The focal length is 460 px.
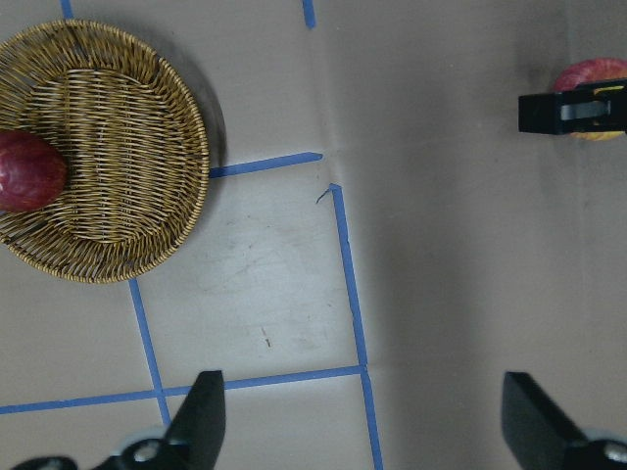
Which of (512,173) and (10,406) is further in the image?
(10,406)

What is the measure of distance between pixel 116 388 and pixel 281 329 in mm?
212

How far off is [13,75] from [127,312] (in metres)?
0.27

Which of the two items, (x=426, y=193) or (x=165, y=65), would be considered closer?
(x=165, y=65)

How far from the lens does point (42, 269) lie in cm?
46.8

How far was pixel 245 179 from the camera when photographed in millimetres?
471

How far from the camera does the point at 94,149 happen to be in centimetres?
46.8

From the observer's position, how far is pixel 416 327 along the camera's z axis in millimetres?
496

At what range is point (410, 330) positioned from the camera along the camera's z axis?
0.50 m

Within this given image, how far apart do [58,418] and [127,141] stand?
1.144 ft

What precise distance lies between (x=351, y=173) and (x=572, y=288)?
262mm

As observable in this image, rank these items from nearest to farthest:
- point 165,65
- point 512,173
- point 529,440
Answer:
1. point 529,440
2. point 165,65
3. point 512,173

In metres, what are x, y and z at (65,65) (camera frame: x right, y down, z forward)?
(-0.253, -0.167, 0.448)

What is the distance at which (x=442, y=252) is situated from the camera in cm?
47.6

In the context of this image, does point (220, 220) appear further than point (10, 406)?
No

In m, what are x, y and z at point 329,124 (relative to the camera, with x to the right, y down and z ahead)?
(0.007, -0.109, 0.454)

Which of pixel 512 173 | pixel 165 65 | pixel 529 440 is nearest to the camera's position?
pixel 529 440

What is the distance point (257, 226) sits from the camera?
1.580ft

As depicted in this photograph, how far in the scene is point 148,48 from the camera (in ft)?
1.35

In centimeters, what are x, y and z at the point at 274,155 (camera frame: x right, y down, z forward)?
(-4.8, -8.1, 46.5)

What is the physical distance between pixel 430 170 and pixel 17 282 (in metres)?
0.47

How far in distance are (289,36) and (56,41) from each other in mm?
220

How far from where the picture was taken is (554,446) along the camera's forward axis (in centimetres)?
10.8
